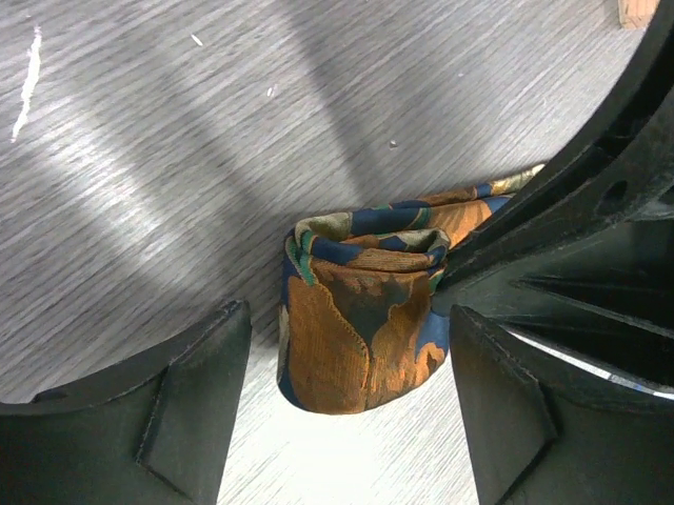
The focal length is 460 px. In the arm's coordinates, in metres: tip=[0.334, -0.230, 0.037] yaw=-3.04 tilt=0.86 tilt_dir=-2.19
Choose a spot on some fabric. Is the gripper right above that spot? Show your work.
Fabric: at (365, 257)
Going straight down, the gripper lands at: (347, 309)
Gap right in the image ~ 0.001 m
Gap up in the image ~ 0.020 m
Image right, in the arm's axes = (cos(yaw), sin(yaw)) = (cos(-3.04), sin(-3.04)) = (-0.995, -0.101)
Image up, in the arm's axes = (-sin(yaw), cos(yaw)) = (0.101, -0.995)
Move = gap right * image right + gap up * image up = 0.001 * (-0.995, -0.101) + 0.020 * (0.101, -0.995) = (0.001, -0.020) m
Goal = tip + move = (0.334, -0.230) + (0.001, -0.020) = (0.335, -0.250) m
Distance to move = sqrt(0.001**2 + (-0.020)**2) = 0.02002 m
Lined up (within 0.02 m)? 0.02002 >= 0.02, so no
